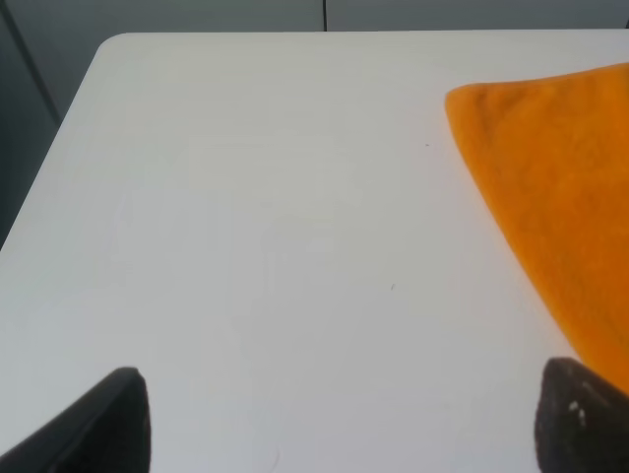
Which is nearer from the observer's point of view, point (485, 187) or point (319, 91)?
point (485, 187)

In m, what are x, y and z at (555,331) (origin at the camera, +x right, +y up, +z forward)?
(0.165, -0.065, 0.413)

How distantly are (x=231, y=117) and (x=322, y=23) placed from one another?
0.292 meters

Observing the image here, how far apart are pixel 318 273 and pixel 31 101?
67.8 centimetres

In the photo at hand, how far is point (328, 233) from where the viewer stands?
473mm

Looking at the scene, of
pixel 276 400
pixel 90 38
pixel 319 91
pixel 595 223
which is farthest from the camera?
pixel 90 38

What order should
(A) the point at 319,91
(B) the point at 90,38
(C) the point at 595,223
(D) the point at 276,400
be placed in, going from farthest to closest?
(B) the point at 90,38
(A) the point at 319,91
(C) the point at 595,223
(D) the point at 276,400

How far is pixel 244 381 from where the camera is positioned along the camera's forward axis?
0.392 metres

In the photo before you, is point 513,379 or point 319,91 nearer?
point 513,379

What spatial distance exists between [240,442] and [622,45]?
553mm

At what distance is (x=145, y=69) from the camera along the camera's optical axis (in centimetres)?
62.3

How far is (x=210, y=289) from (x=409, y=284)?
0.482 feet

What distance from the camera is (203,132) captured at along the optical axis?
0.556m

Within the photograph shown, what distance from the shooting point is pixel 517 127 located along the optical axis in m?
0.532

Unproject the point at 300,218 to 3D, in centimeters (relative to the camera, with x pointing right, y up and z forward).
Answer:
(-1.1, 1.5, 48.5)

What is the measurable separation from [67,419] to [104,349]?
34.1 cm

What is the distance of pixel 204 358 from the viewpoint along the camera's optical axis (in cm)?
40.4

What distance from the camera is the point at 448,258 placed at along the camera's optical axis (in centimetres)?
45.5

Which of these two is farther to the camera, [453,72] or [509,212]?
[453,72]

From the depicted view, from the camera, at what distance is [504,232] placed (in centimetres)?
46.8

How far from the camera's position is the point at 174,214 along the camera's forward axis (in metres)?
0.490

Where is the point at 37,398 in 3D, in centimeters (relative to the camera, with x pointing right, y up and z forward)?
(-17.7, -10.4, 38.8)

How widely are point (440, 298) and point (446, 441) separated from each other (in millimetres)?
105
